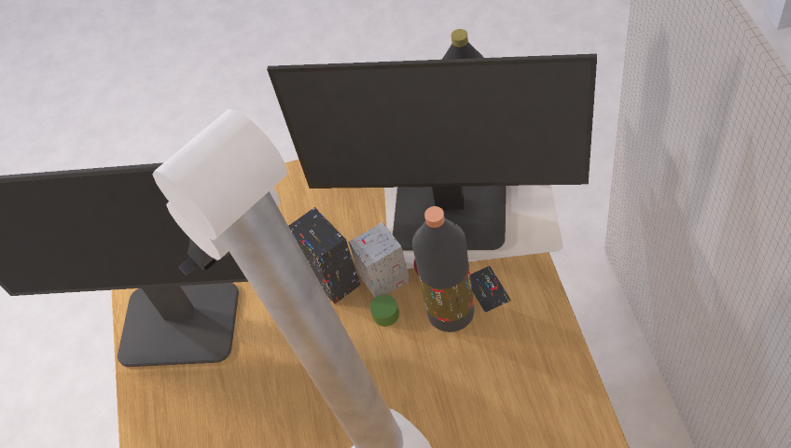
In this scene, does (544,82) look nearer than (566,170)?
Yes

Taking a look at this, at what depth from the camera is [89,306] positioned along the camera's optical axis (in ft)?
8.709

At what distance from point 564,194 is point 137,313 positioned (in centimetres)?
139.3

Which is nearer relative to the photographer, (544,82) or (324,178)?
(544,82)

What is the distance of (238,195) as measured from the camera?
0.886 meters

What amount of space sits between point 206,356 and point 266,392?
0.140 metres

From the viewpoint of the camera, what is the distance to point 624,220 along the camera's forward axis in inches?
88.41

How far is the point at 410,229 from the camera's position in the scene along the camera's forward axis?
5.737 ft

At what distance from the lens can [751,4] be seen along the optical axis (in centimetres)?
299.2

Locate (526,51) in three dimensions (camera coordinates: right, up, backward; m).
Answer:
(0.443, 0.582, -3.007)

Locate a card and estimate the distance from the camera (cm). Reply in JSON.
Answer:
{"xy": [488, 289], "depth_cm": 165.9}

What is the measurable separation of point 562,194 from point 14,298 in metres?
1.687

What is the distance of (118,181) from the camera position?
4.360 ft

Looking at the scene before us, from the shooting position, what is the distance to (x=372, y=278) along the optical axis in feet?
5.306

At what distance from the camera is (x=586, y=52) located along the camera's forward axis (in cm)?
296.7

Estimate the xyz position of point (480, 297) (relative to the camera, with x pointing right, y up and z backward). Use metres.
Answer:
(0.158, -0.136, -1.652)

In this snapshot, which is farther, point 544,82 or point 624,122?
point 624,122

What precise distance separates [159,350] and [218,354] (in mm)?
117
